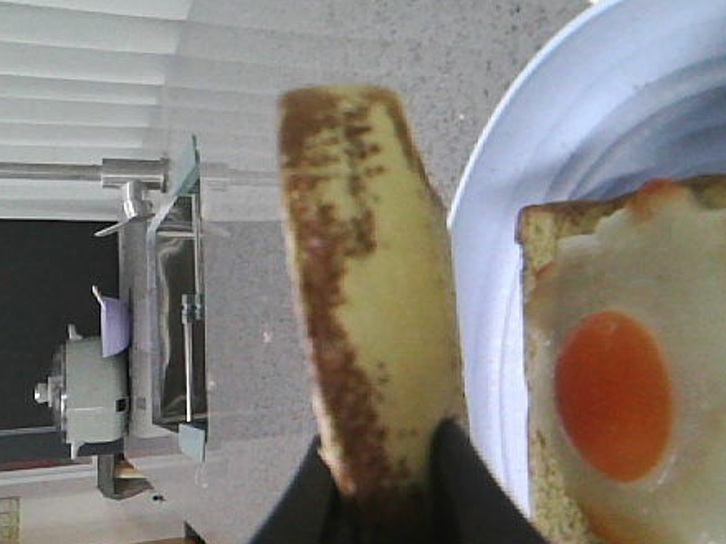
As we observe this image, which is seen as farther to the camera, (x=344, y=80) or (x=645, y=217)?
(x=344, y=80)

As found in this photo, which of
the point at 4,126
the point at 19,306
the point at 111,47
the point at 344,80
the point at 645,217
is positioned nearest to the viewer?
the point at 645,217

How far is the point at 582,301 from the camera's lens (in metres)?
0.196

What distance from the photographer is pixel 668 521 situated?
167 mm

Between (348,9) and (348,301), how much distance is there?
0.376 m

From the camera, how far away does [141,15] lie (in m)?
0.941

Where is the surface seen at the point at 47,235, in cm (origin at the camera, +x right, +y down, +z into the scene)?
(-74.2, -8.6, 193.6)

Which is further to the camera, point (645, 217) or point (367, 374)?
point (645, 217)

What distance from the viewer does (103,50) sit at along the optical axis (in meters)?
1.075

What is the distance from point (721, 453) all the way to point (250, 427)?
0.565 m

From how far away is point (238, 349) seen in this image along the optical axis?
72.7cm

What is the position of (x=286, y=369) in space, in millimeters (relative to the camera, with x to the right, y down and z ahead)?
(-53, 68, 571)

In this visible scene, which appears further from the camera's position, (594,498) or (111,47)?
(111,47)

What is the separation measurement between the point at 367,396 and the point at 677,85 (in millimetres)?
143

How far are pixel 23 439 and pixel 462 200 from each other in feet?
6.153

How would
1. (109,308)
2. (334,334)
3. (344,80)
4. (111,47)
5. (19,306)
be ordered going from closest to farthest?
(334,334)
(344,80)
(111,47)
(109,308)
(19,306)

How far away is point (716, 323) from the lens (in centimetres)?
15.7

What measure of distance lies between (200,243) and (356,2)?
1.683ft

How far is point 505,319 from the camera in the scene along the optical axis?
0.270 metres

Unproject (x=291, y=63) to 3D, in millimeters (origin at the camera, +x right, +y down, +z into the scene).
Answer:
(-48, -140, 547)

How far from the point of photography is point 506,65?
0.960 ft

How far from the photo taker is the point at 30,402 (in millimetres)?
1901

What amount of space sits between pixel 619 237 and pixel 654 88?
0.045 m
